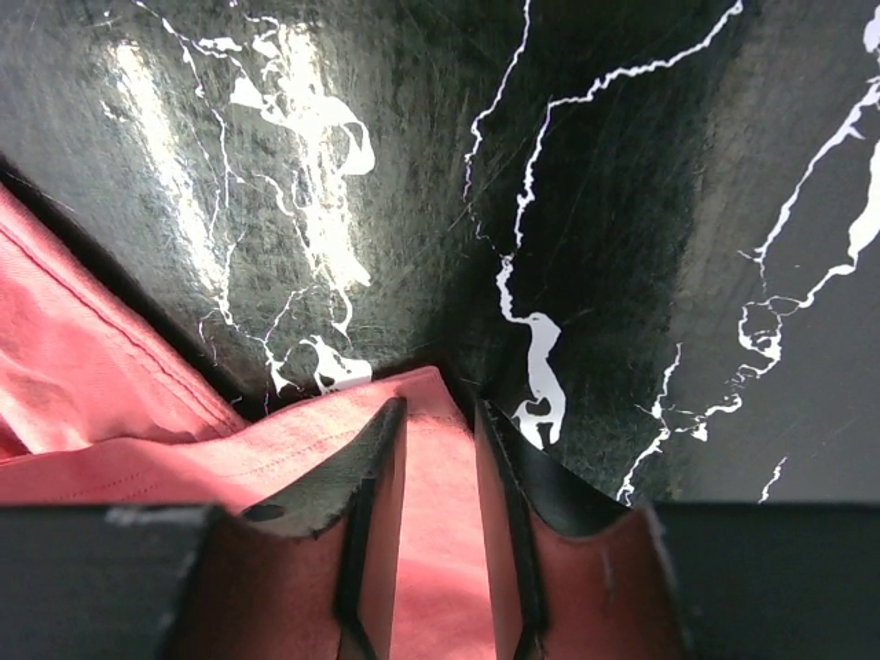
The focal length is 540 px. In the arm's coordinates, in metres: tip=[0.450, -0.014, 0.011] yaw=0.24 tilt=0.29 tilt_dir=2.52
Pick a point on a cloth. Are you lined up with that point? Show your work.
Cloth: at (107, 420)
Where the gripper would land: (439, 405)
Gap right in the picture ≈ -0.113 m
Gap up in the picture ≈ -0.024 m
Picture right, in the arm's axes = (cos(yaw), sin(yaw)) = (cos(0.24), sin(0.24)) = (0.971, 0.238)
Picture up, in the arm's axes = (-sin(yaw), cos(yaw)) = (-0.238, 0.971)
Move = gap right × picture right + gap up × picture up = -0.113 × (0.971, 0.238) + (-0.024) × (-0.238, 0.971) = (-0.104, -0.050) m
Goal = tip + move = (0.450, -0.014) + (-0.104, -0.050) = (0.346, -0.064) m
Distance to move = √((-0.104)² + (-0.050)²) = 0.115 m
Lined up (within 0.02 m)? 0.115 ≥ 0.02, so no
